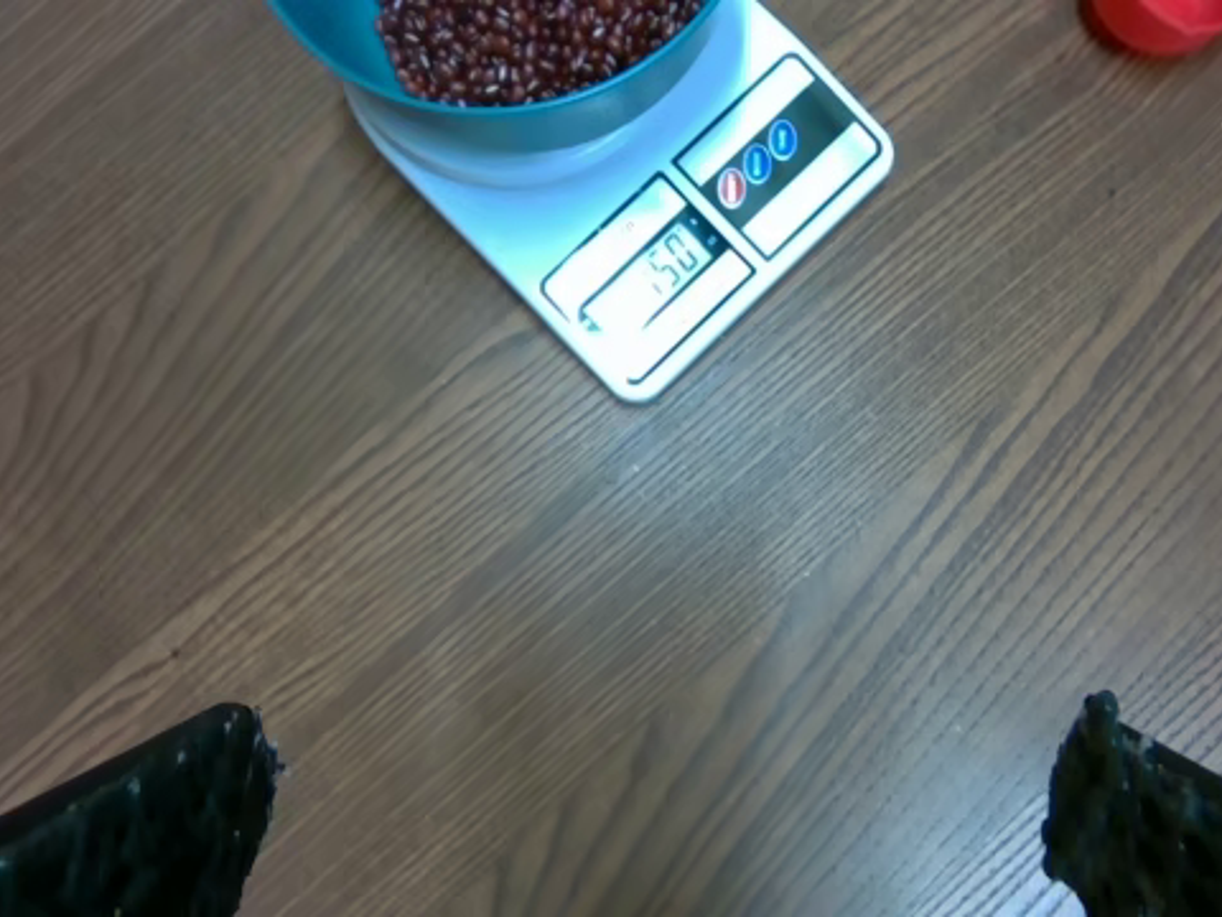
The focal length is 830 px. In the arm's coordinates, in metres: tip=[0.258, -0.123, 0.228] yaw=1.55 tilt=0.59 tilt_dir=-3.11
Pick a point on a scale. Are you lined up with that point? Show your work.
Scale: pixel (673, 215)
Spot straight below the gripper: (689, 626)
Error right in the image ≈ -0.007 m
Error up in the image ≈ 0.161 m
Image right, in the arm's axes = (cos(yaw), sin(yaw)) = (cos(1.55), sin(1.55)) = (0.021, 1.000)
Image up, in the arm's axes = (-sin(yaw), cos(yaw)) = (-1.000, 0.021)
Move = error right * image right + error up * image up = -0.007 * (0.021, 1.000) + 0.161 * (-1.000, 0.021) = (-0.161, -0.004) m
Goal = tip + move = (0.258, -0.123) + (-0.161, -0.004) = (0.097, -0.127) m
Length of the move = sqrt((-0.161)^2 + (-0.004)^2) = 0.161 m
Lined up (within 0.02 m)? 0.161 >= 0.02, so no
